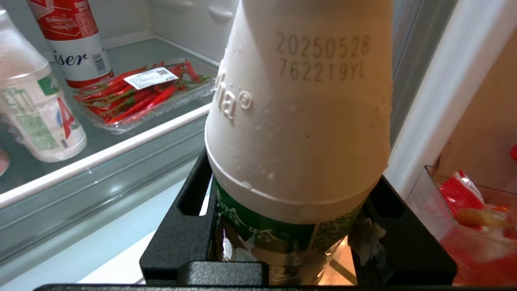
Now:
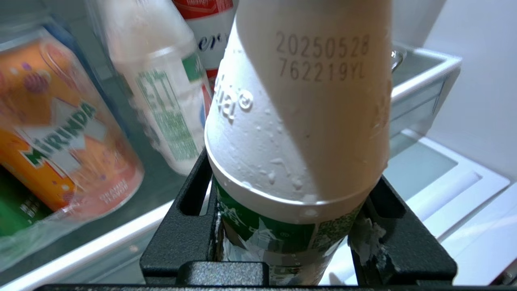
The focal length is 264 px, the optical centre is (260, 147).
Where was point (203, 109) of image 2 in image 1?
[59, 113]
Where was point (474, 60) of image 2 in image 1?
hidden
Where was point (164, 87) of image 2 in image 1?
[23, 98]
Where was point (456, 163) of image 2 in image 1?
hidden
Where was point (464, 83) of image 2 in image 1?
hidden
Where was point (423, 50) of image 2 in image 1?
hidden
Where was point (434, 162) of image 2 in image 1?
hidden
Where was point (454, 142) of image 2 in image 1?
hidden
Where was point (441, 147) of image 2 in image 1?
hidden
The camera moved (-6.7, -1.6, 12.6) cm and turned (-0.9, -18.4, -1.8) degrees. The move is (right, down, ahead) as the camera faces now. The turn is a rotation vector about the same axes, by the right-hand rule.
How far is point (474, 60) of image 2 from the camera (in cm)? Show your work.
In image 1: hidden, so can't triangulate
Depth: about 26.0 cm
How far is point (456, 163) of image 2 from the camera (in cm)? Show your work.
In image 1: hidden, so can't triangulate
Depth: about 29.8 cm
